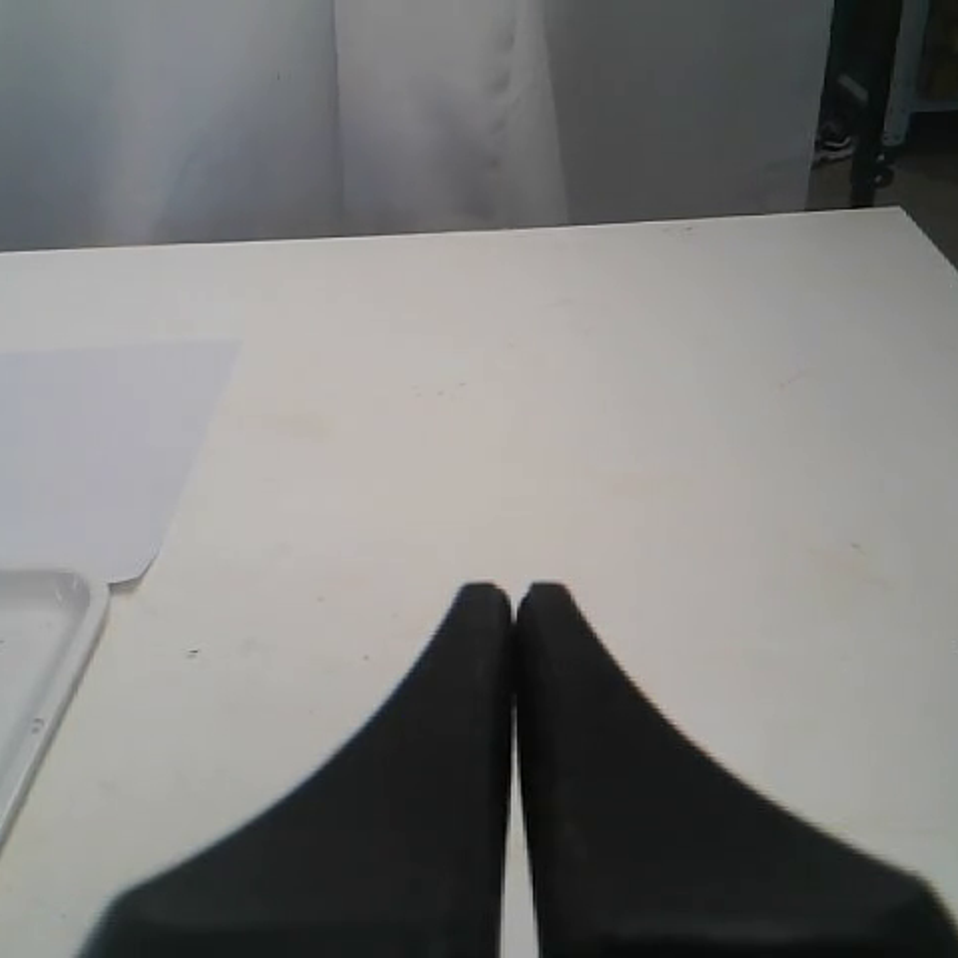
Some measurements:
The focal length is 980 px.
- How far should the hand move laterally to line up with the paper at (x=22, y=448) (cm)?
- Approximately 22.9 centimeters left.
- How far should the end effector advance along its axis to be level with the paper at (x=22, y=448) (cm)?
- 35.2 centimeters from the fingertips.
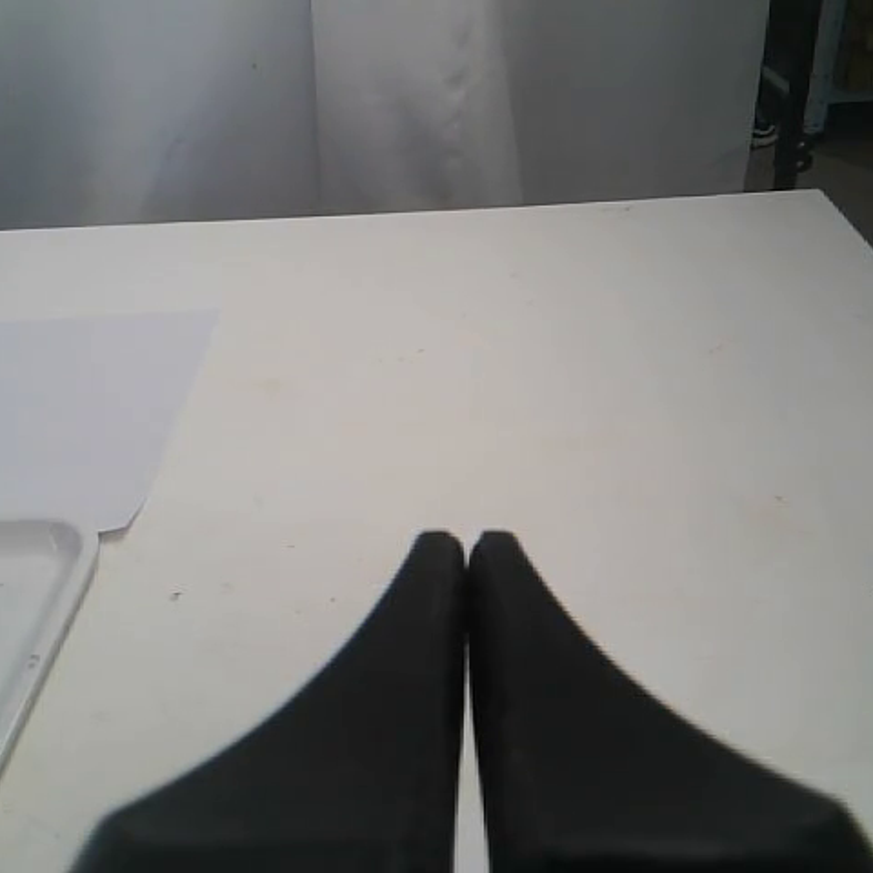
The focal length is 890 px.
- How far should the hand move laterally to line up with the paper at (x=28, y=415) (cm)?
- Approximately 22.2 centimeters left.
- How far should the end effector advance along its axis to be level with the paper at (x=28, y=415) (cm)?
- 34.6 centimeters from the fingertips.
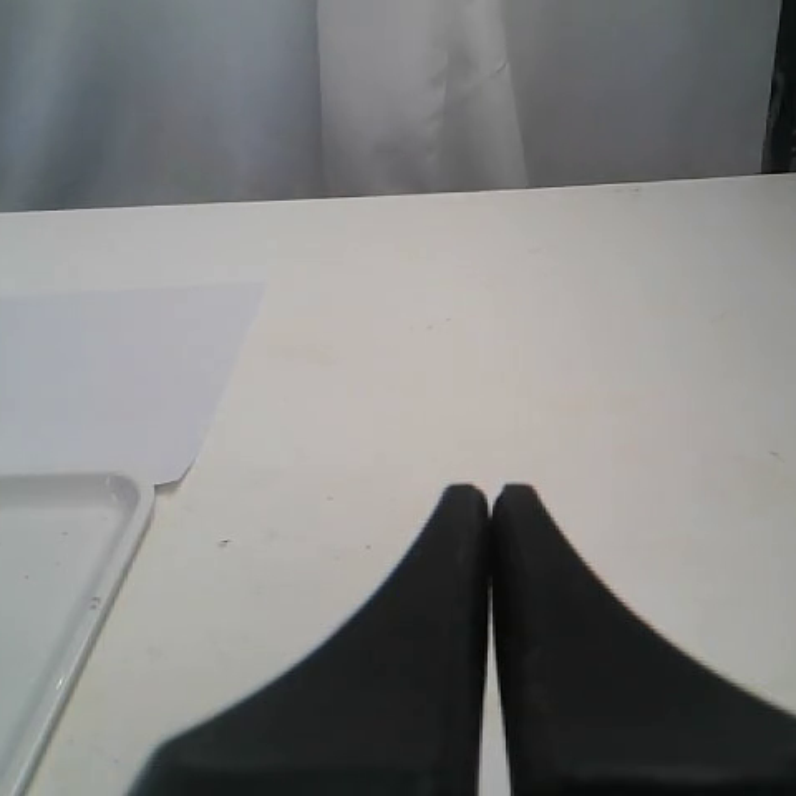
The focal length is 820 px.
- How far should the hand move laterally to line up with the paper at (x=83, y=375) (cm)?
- Approximately 22.7 centimeters left.
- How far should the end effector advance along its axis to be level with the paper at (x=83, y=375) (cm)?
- 35.0 centimeters from the fingertips.
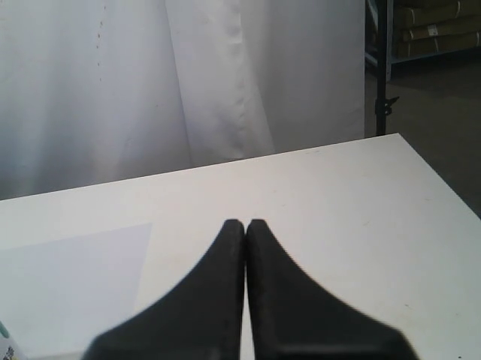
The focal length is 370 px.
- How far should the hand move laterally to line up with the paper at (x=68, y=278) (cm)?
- Approximately 21.6 centimeters left.
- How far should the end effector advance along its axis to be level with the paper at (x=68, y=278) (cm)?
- 29.7 centimeters from the fingertips.
